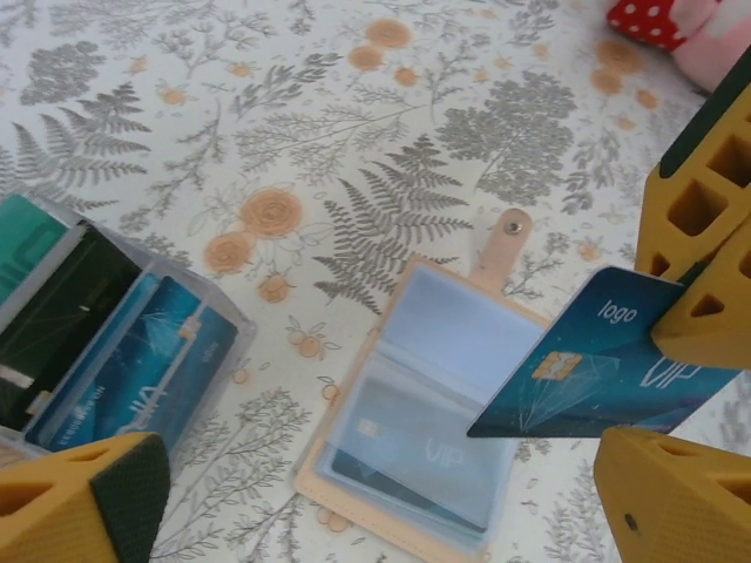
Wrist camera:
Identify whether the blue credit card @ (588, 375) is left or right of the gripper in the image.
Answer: right
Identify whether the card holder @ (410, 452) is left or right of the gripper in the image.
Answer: right
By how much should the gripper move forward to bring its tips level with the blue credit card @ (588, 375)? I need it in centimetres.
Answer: around 2.3 centimetres
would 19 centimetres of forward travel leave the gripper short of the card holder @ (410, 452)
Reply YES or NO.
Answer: NO
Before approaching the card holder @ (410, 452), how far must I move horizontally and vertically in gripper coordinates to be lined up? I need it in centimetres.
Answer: right: 1.8 centimetres and down: 11.8 centimetres
